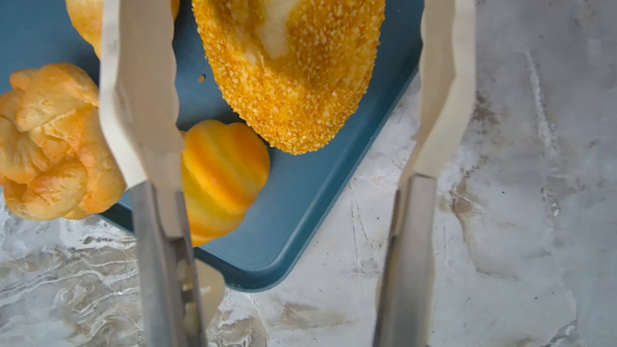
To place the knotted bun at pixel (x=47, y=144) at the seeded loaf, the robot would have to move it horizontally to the right in the image.
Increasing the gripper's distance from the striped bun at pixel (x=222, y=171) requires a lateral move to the right.
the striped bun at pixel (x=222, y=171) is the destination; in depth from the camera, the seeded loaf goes farther
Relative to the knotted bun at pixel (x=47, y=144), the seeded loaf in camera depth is closer.
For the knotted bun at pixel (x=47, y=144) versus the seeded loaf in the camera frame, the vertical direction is down.
